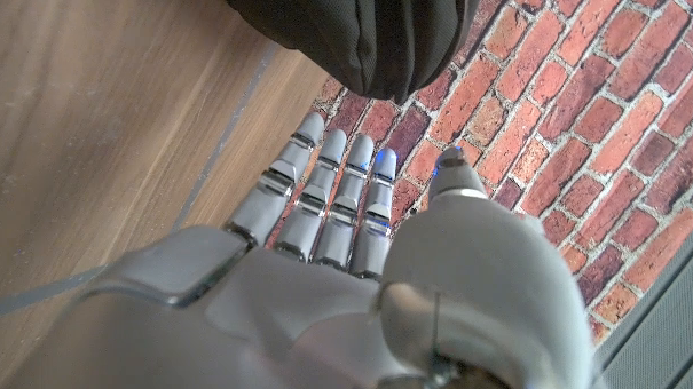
Roughly how far is point column 67, row 62 from the backpack at column 357, row 32 in the actual scene, in cm? Reply in plain English.
It's about 17cm.
Roughly how far is point column 623, row 23 from point column 308, row 39 in the actual scene, in cm? Reply in plain English.
It's about 74cm.
Roughly how far is point column 573, row 260 from point column 593, row 237 in the actual scene, in cm? Reply in plain English.
It's about 6cm.
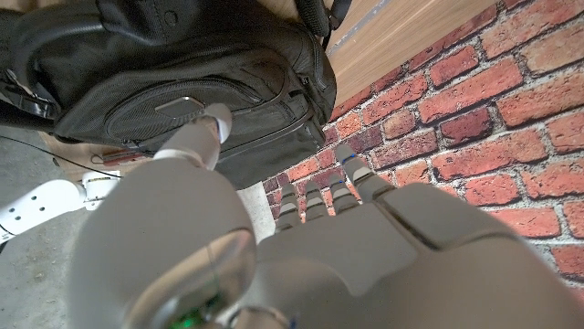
Roughly how far is point column 231, row 74 from point column 481, row 185 in the actual scene, in cm? Reply in plain English.
It's about 56cm.
Roughly how far is point column 172, row 28 from the backpack at column 182, row 82 in the actual scene, in cm? Reply in plain English.
It's about 4cm.
Roughly how far is point column 435, row 47 from point column 482, row 194 in the actual scene, in cm? Reply in plain English.
It's about 33cm.
